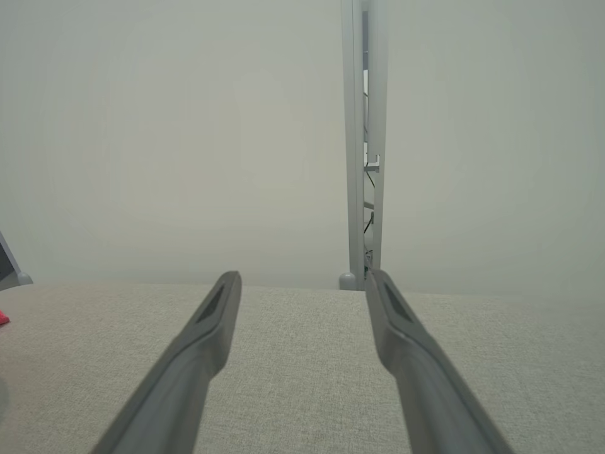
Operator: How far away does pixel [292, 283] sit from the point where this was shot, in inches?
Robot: 29.5 in
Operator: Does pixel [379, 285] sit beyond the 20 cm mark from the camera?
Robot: no
